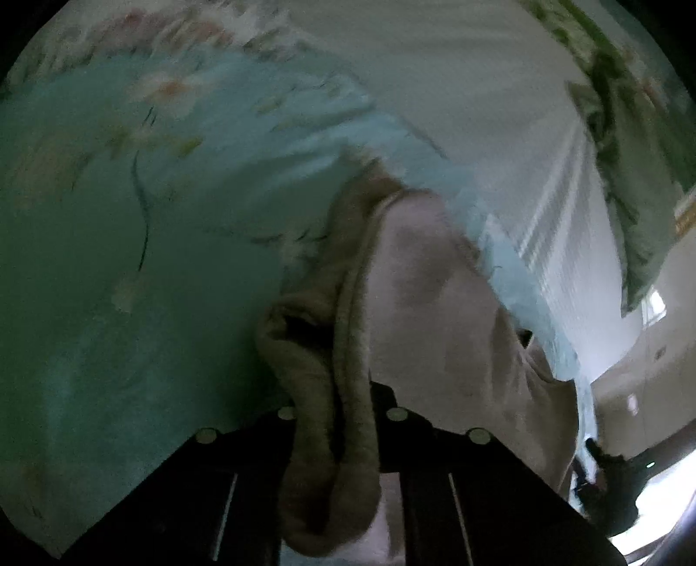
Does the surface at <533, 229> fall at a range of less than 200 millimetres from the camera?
No.
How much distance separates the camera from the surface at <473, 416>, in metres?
0.173 metres from the camera.
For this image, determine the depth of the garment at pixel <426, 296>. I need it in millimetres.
I'd say 194 millimetres.
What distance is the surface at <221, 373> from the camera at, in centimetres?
The camera is 10.6 centimetres from the surface at <221, 373>.
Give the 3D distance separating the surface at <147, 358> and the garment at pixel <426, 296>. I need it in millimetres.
Around 181 millimetres.
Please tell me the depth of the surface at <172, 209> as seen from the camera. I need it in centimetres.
12.3 centimetres, roughly.
